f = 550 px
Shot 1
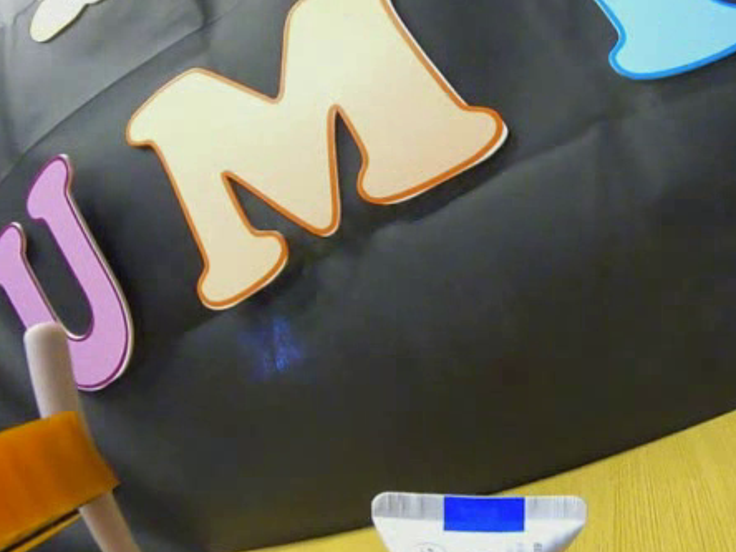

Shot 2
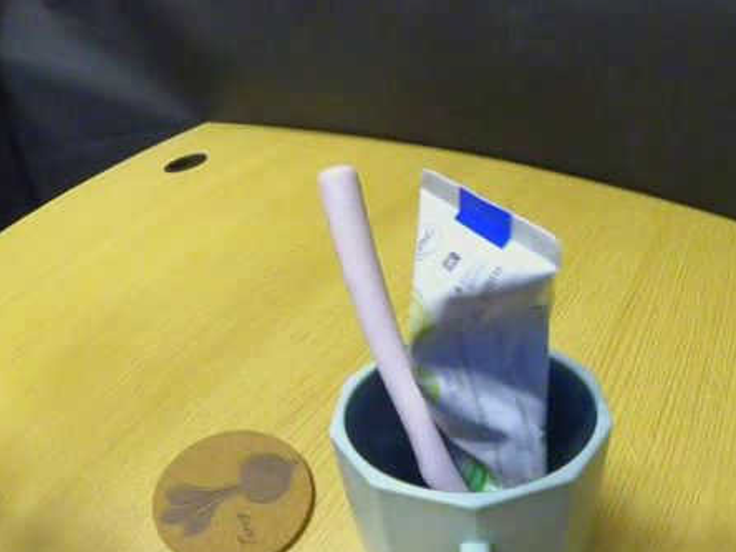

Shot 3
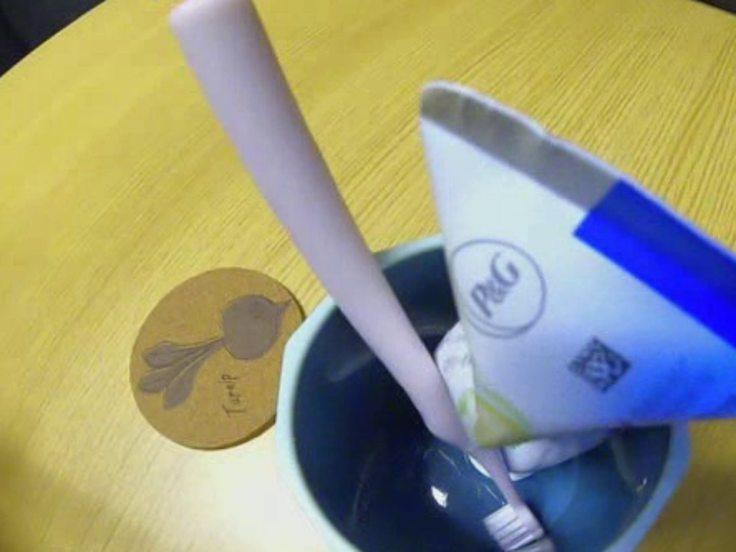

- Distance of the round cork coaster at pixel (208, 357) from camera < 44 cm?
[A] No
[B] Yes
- B
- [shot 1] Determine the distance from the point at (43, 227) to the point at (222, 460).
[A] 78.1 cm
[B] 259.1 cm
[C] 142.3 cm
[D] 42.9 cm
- D
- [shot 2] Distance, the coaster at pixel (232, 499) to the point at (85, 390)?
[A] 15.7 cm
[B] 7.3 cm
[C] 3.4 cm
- A
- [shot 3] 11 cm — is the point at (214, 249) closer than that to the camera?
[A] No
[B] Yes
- A
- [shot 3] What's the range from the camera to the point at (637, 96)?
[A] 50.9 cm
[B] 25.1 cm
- B
